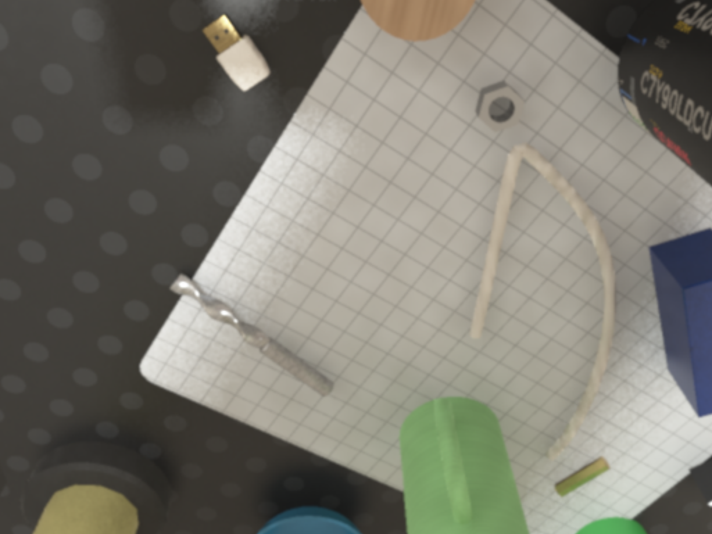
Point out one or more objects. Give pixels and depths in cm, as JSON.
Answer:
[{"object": "block", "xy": [707, 321], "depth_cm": 32.5}, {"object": "mug", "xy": [464, 523], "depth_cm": 32.6}, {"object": "nut", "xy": [508, 115], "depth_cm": 30.9}, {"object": "plug", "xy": [236, 53], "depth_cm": 29.3}]

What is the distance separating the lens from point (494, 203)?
0.339 meters

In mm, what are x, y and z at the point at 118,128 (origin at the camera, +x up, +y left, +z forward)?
(66, 112, 318)

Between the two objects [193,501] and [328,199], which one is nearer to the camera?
[328,199]

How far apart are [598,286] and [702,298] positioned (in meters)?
0.059

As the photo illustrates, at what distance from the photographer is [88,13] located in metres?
0.292

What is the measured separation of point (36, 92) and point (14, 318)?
0.437 feet

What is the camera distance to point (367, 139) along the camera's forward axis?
32.1cm

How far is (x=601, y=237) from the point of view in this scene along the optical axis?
34.2 centimetres

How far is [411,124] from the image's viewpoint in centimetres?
31.7

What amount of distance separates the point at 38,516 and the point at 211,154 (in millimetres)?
271

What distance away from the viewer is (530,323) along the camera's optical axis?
1.242ft

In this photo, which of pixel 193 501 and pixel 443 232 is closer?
pixel 443 232

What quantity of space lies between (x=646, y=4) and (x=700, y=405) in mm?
212

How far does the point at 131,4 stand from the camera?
290 mm

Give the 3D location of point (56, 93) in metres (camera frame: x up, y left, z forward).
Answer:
(0.080, 0.138, 0.310)

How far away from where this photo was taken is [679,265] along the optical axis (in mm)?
330

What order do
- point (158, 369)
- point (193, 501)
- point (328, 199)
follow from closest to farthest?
point (328, 199) < point (158, 369) < point (193, 501)
